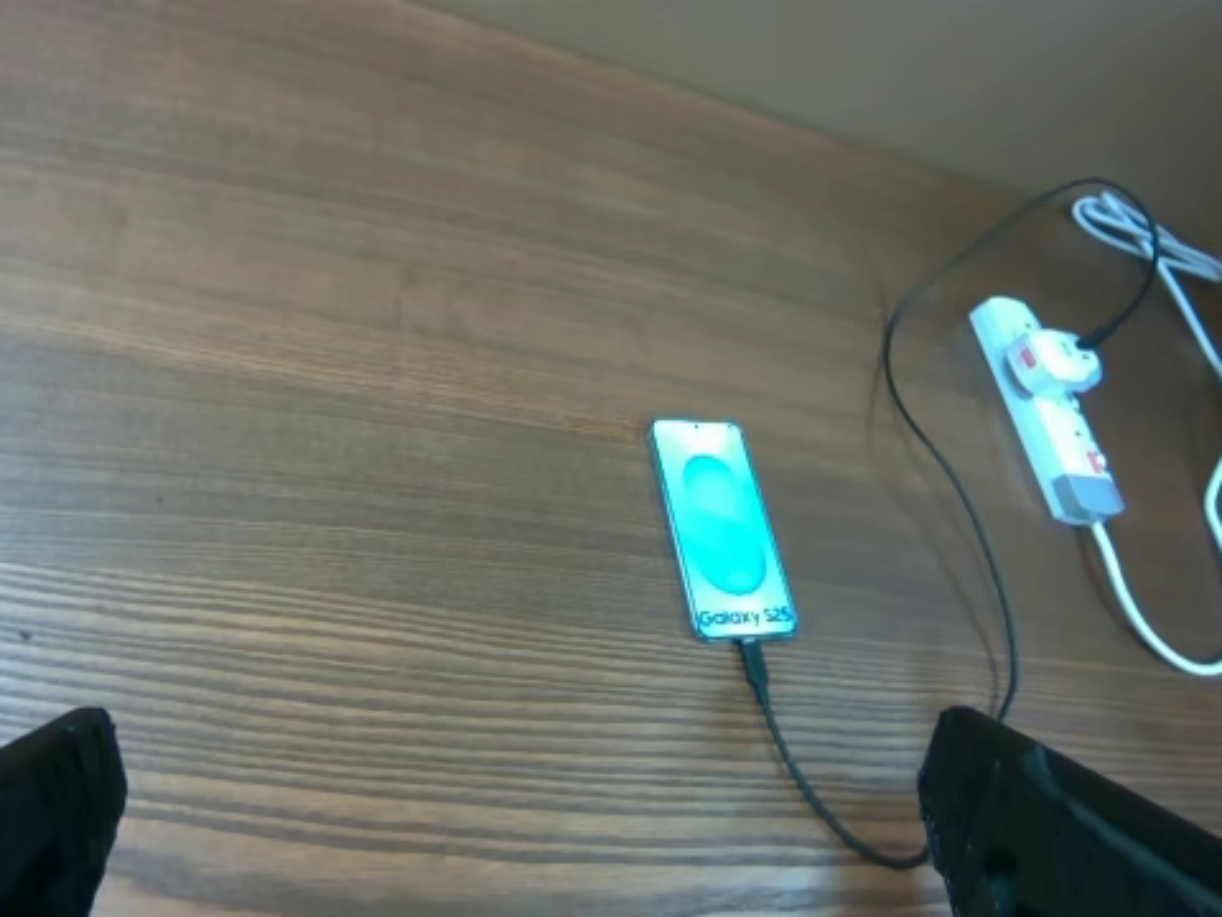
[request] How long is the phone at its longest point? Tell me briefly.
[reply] Probably 14.1 cm.
